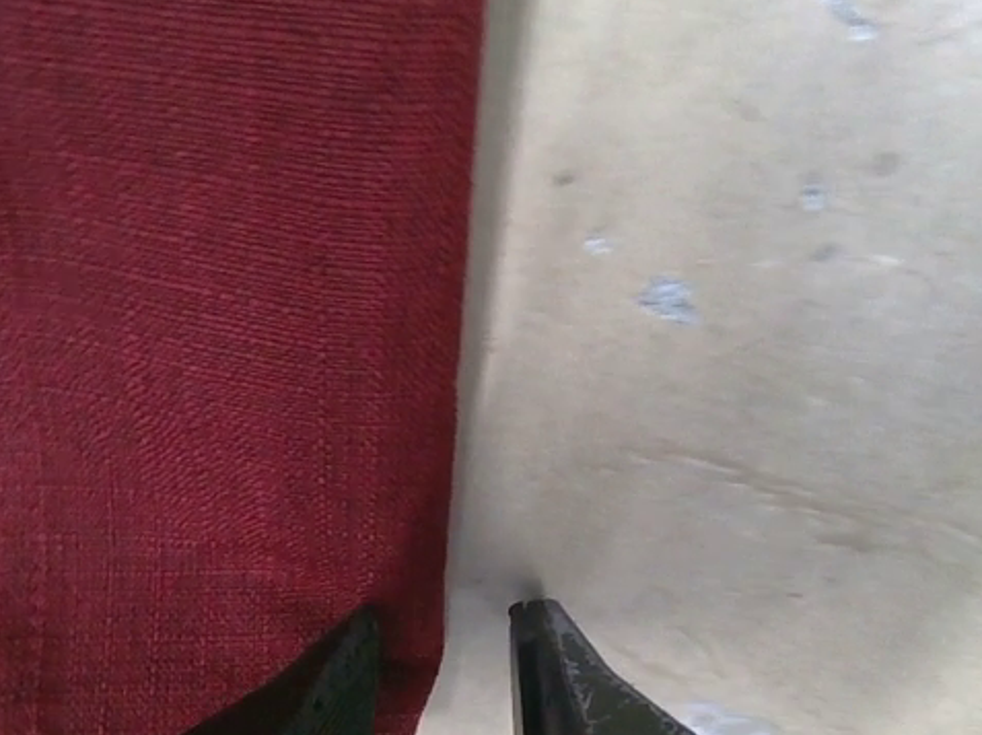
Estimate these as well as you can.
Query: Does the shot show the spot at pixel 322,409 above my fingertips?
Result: Yes.
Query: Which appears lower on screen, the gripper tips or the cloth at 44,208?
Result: In the image, the gripper tips appear lower than the cloth at 44,208.
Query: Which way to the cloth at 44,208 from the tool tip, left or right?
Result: Confirmed: left.
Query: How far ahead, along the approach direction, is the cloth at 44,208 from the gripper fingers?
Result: 1.1 inches along the approach axis.
